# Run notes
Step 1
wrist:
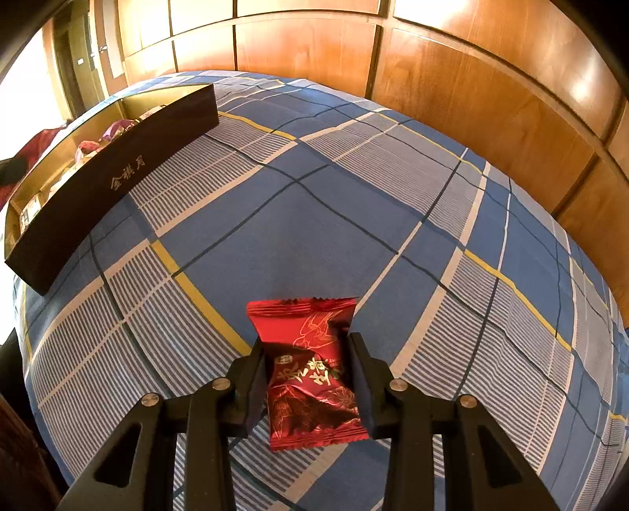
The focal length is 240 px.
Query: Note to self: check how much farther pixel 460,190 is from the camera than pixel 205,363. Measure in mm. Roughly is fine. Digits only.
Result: 93
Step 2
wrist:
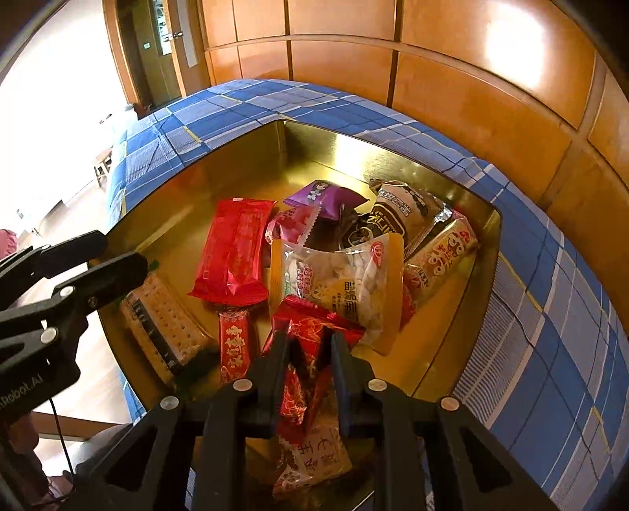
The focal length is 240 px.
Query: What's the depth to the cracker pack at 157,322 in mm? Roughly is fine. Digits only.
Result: 151
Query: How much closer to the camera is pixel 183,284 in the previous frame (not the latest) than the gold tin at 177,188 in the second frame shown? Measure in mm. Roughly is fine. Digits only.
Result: 81
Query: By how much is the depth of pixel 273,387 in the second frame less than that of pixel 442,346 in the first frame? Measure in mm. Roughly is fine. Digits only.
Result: 45
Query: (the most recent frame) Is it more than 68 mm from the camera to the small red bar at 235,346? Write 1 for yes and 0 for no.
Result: 1
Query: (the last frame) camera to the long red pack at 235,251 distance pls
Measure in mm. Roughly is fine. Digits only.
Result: 183
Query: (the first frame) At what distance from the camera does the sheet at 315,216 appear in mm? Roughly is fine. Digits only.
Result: 166
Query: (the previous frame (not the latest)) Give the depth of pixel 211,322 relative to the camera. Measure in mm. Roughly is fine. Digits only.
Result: 121
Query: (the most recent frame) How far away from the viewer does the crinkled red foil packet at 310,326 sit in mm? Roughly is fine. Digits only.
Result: 121
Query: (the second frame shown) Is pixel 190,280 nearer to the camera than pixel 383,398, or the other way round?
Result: pixel 383,398
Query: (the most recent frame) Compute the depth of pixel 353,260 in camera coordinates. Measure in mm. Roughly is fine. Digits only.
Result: 151
